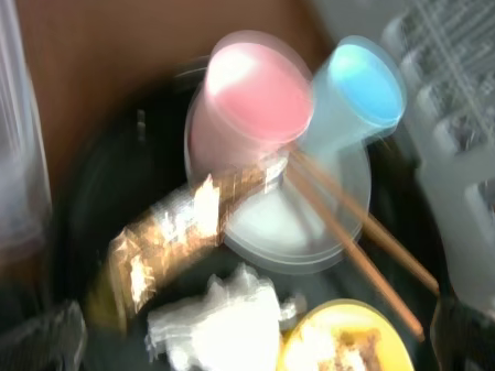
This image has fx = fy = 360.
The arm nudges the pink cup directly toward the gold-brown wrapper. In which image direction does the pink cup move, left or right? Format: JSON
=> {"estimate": "left"}
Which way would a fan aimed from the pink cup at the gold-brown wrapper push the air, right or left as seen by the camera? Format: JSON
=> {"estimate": "left"}
